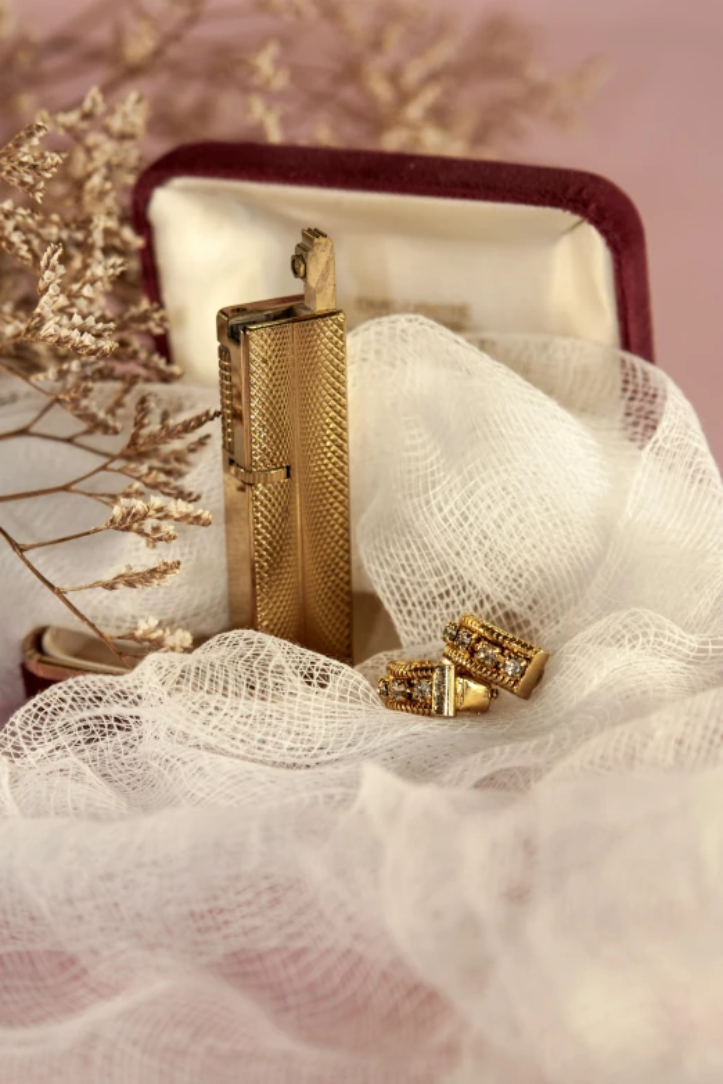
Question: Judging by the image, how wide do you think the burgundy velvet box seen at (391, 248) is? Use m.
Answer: 0.097

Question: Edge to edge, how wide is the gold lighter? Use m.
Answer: 0.021

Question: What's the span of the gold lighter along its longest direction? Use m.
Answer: 0.071

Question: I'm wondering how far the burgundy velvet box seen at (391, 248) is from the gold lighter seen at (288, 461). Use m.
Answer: 0.068

